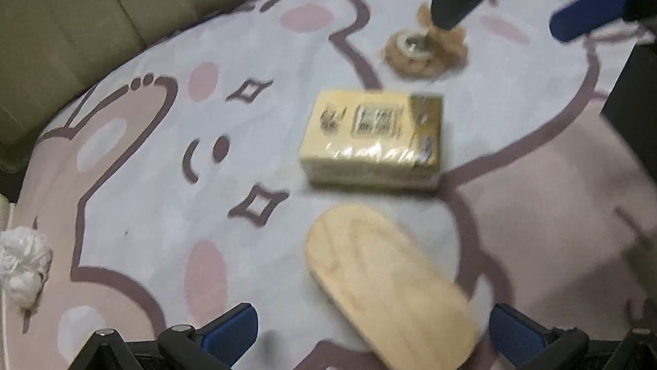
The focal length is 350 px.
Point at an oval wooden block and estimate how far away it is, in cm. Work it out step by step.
Position in the image: (412, 316)
Opposite edges: (352, 324), (427, 257)
Size in pixels = sqrt((427 - 352)**2 + (324 - 257)**2) = 101 px
Real size ~ 4.3 cm
Depth = focal length * real size / size in pixels = 350 * 4.3 / 101 = 14.9 cm
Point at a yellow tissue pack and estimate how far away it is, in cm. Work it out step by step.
Position in the image: (372, 139)
Opposite edges: (305, 134), (440, 142)
Size in pixels = sqrt((440 - 305)**2 + (142 - 134)**2) = 135 px
Real size ~ 7.1 cm
Depth = focal length * real size / size in pixels = 350 * 7.1 / 135 = 18.4 cm
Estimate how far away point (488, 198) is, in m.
0.19
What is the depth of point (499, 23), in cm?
25.7
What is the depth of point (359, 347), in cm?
15.7
